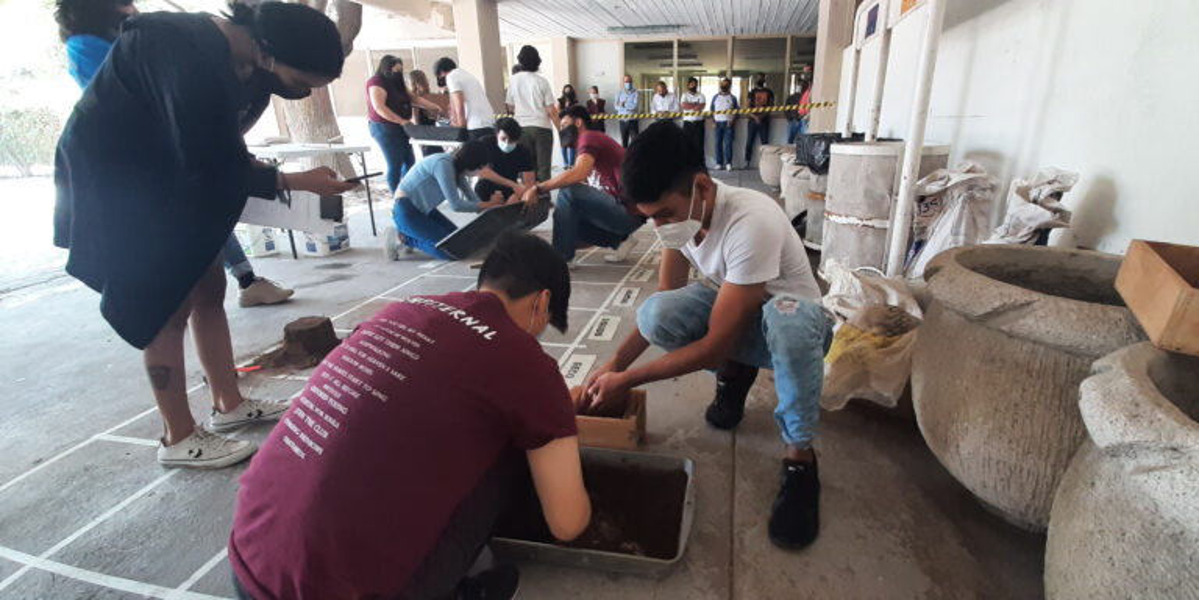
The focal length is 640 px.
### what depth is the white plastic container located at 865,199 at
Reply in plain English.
It's about 9 ft away.

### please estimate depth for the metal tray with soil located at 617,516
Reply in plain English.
Approximately 5 ft.

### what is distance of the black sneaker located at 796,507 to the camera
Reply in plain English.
Roughly 5 ft from the viewpoint.

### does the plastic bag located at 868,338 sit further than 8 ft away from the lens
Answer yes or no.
no

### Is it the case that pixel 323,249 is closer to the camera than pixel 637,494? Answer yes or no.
no

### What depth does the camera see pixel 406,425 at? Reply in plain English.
I'd say 3 ft.

